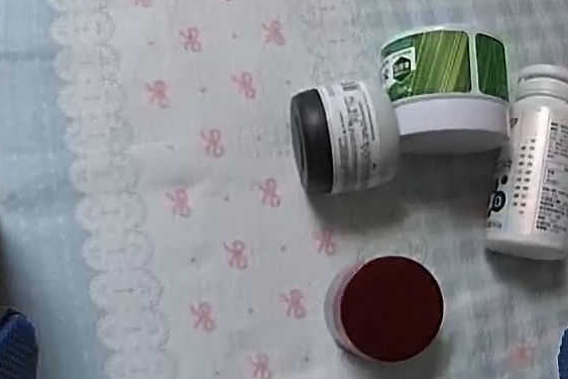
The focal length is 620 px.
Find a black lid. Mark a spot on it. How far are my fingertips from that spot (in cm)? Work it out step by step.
Where the fingertips would meet: pixel (298, 300), depth ≈ 13.1 cm
Black lid: pixel (309, 124), depth ≈ 30.0 cm
Forward = object depth − fingertip depth = 30.0 − 13.1 = 16.9 cm
Right of the fingertips ≈ 0.5 cm
Down from the fingertips ≈ -4.2 cm
Straight-line distance = √(forward² + right² + down²) = √(16.9² + 0.5² + (-4.2)²) = 17.4 cm
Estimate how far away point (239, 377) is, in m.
0.309
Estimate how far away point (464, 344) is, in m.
0.329
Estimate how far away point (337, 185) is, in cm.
30.9
